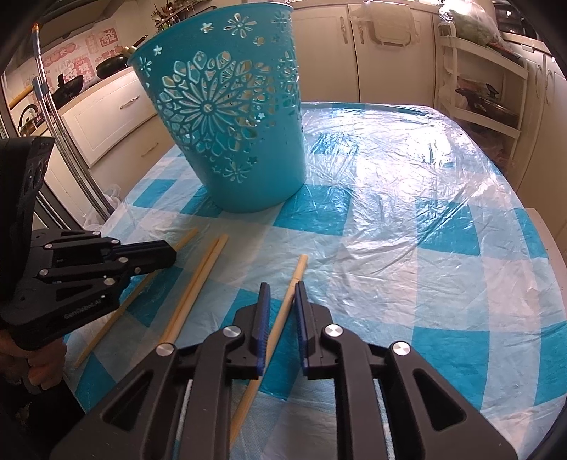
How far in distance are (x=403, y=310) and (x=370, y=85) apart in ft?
3.39

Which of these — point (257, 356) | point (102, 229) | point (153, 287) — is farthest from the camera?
point (102, 229)

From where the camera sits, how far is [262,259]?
0.501 feet

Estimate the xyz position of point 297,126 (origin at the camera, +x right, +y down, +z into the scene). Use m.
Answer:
(0.011, -0.086, 0.154)

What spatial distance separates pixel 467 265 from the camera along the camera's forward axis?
4.28 inches

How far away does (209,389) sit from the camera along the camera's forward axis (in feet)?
0.16

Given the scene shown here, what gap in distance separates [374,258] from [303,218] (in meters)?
0.06

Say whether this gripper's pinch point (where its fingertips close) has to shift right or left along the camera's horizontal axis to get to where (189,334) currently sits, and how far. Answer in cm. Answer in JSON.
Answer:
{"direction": "left", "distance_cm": 6.3}

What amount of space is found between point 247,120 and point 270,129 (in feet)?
0.06

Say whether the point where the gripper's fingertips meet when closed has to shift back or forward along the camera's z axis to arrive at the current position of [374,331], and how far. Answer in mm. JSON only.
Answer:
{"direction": "back", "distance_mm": 25}

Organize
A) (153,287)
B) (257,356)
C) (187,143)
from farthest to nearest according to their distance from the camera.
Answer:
(153,287), (187,143), (257,356)

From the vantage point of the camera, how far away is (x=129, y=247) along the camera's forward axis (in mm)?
134

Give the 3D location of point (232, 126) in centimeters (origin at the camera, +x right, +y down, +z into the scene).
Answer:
(-3.2, -7.0, 12.2)

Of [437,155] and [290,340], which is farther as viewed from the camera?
[437,155]

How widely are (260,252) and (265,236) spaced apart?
1.5 cm

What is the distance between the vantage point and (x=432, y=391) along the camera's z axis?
4.5 cm

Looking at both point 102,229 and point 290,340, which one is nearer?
point 290,340

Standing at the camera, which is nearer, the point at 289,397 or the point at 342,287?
the point at 289,397

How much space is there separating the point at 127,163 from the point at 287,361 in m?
1.27

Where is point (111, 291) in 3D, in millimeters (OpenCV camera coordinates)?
(-98, 31, 93)

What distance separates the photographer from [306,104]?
33.2 cm

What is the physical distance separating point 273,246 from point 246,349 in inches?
3.63

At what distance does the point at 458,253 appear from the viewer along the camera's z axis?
11.6 cm

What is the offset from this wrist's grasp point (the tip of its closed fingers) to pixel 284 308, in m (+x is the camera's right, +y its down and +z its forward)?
(0.000, 0.005, -0.006)

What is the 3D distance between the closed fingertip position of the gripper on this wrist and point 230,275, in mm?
44

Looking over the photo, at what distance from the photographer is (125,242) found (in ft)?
0.66

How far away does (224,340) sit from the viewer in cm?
7.2
